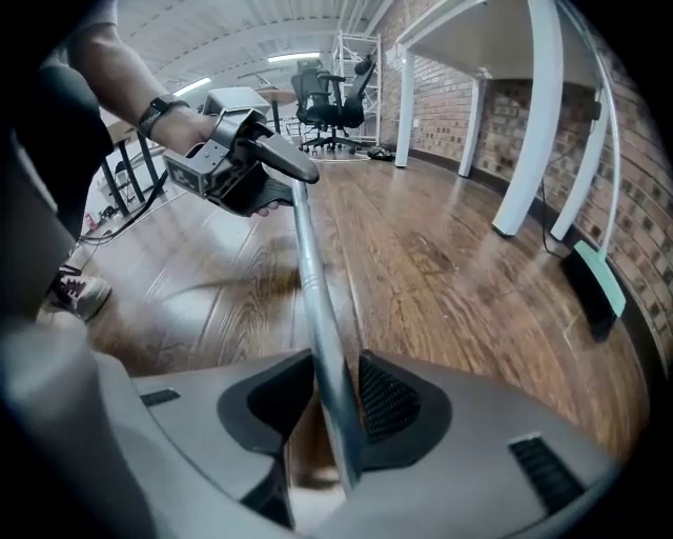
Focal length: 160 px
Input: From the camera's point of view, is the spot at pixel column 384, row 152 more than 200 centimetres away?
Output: No
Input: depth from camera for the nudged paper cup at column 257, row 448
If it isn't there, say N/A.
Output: N/A
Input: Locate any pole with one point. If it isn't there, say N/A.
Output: column 314, row 283
